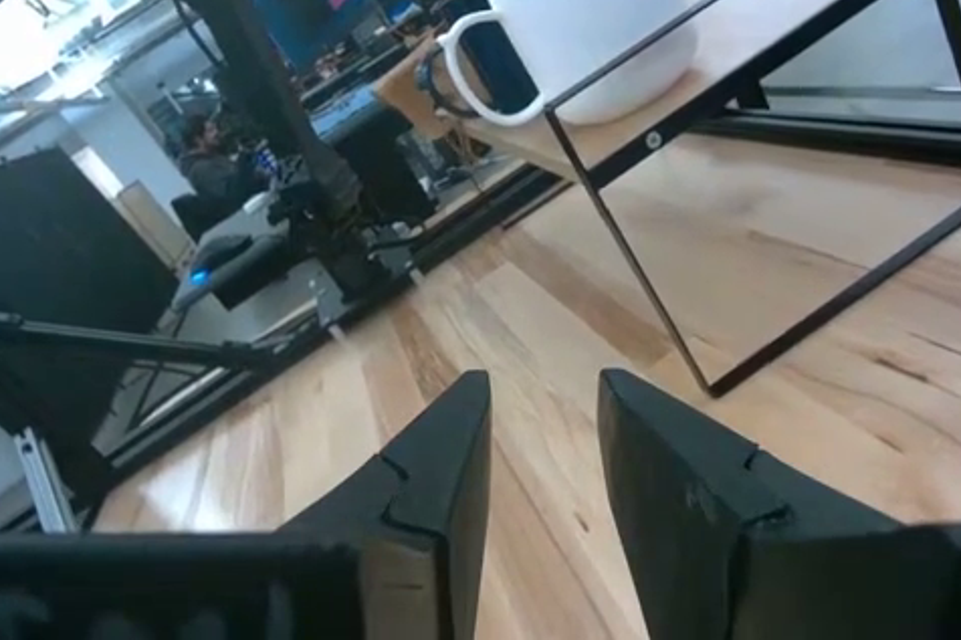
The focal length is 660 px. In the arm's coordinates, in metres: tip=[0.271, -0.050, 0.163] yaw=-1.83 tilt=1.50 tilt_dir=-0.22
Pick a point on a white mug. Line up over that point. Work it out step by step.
White mug: pixel (570, 5)
Going straight down, the gripper lands: below the picture
Gap right in the picture ≈ 0.049 m
Gap up in the picture ≈ 0.230 m
Picture right, in the arm's axes = (cos(yaw), sin(yaw)) = (cos(-1.83), sin(-1.83)) = (-0.256, -0.967)
Picture up, in the arm's axes = (-sin(yaw), cos(yaw)) = (0.967, -0.256)
Move = gap right × picture right + gap up × picture up = 0.049 × (-0.256, -0.967) + 0.230 × (0.967, -0.256) = (0.210, -0.106) m
Goal = tip + move = (0.271, -0.050) + (0.210, -0.106) = (0.481, -0.156) m
Distance to move = √(0.210² + (-0.106)²) = 0.235 m
Lined up before moving (within 0.02 m)? 0.235 ≥ 0.02, so no
